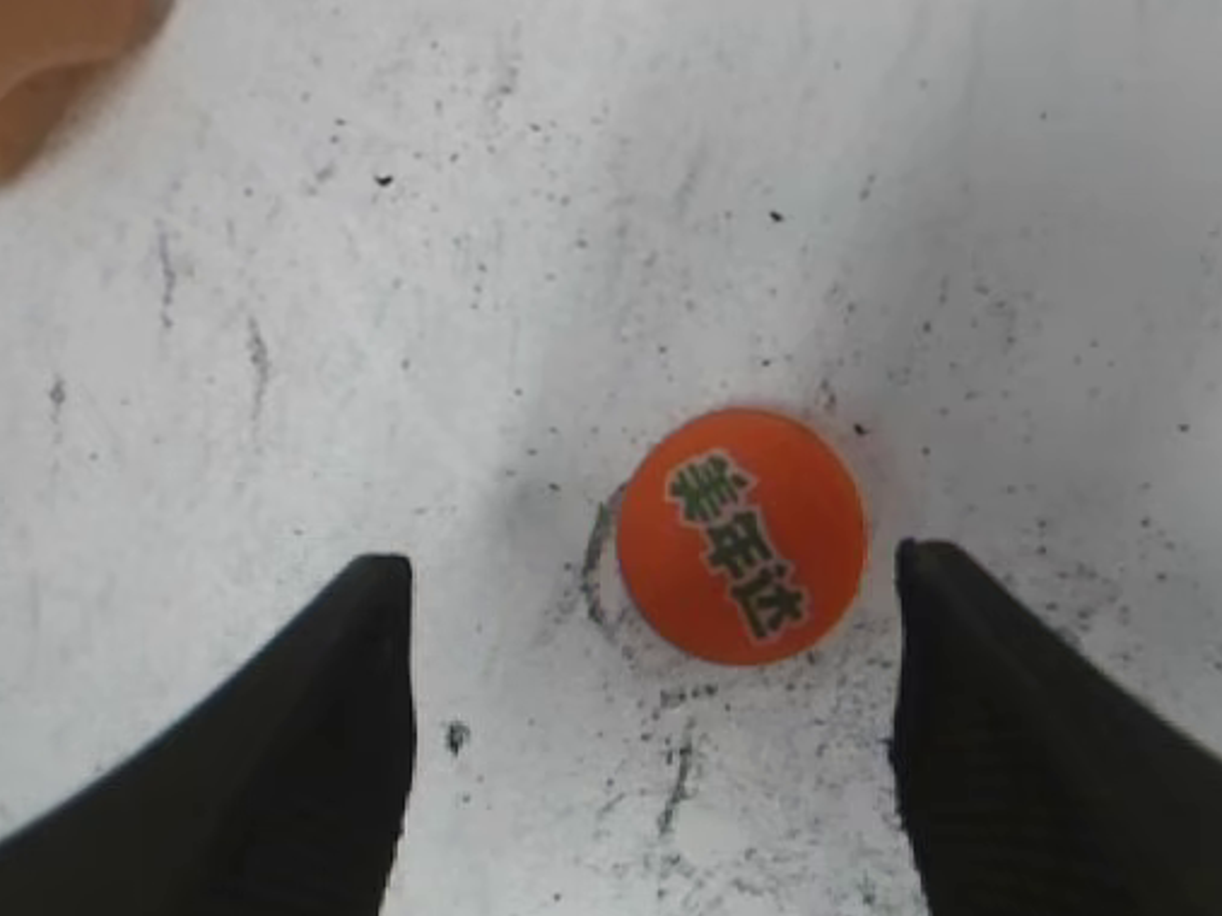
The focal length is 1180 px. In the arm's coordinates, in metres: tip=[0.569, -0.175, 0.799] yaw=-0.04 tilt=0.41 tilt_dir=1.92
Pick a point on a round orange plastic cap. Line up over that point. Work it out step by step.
Round orange plastic cap: at (743, 541)
Where the gripper would land: (672, 614)
Error right in the image ≈ 0.009 m
Error up in the image ≈ 0.008 m
Image right, in the arm's axes = (cos(yaw), sin(yaw)) = (cos(-0.04), sin(-0.04)) = (0.999, -0.040)
Image up, in the arm's axes = (-sin(yaw), cos(yaw)) = (0.040, 0.999)
Move = error right · image right + error up · image up = 0.009 · (0.999, -0.040) + 0.008 · (0.040, 0.999) = (0.009, 0.008) m
New position = tip + move = (0.569, -0.175) + (0.009, 0.008) = (0.578, -0.167) m
Length of the move = √(0.009² + 0.008²) = 0.012 m
Lined up to begin with (within 0.02 m)? 0.012 < 0.02, so yes
